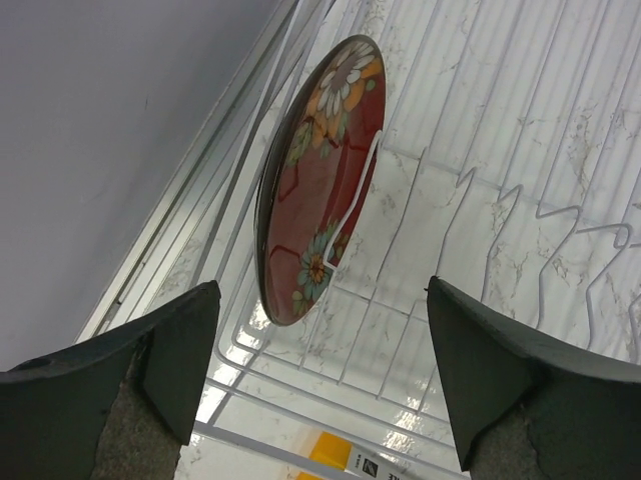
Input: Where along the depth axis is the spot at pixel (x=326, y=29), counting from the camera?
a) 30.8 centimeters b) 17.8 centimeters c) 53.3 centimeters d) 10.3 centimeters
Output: a
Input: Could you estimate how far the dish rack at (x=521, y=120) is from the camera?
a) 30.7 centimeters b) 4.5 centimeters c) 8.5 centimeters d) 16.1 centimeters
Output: a
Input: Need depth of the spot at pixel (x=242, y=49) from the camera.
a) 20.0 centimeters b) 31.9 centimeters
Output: b
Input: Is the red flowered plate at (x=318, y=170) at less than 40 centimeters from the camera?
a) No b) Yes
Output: b
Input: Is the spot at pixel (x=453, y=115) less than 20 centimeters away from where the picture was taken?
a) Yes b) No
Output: b
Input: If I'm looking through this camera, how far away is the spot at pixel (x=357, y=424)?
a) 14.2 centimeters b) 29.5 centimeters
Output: b
